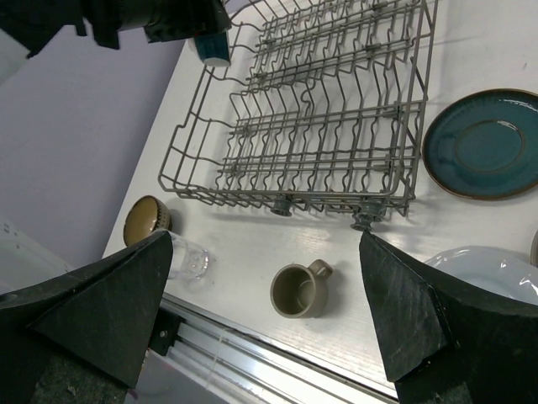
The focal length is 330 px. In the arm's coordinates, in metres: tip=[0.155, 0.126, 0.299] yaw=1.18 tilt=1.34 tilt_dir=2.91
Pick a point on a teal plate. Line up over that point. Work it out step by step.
Teal plate: at (481, 142)
Where the gripper would land: (425, 304)
Gap right in the picture ≈ 0.094 m
Gap up in the picture ≈ 0.178 m
Picture right, in the arm's axes = (cos(yaw), sin(yaw)) = (cos(1.18), sin(1.18)) = (0.381, 0.925)
Picture up, in the arm's axes = (-sin(yaw), cos(yaw)) = (-0.925, 0.381)
Move = gap right × picture right + gap up × picture up = 0.094 × (0.381, 0.925) + 0.178 × (-0.925, 0.381) = (-0.129, 0.155) m
New position = tip + move = (0.155, 0.126) + (-0.129, 0.155) = (0.026, 0.281) m
Length of the move = √((-0.129)² + 0.155²) = 0.202 m
Lined up before the move (within 0.02 m)? 0.202 ≥ 0.02, so no
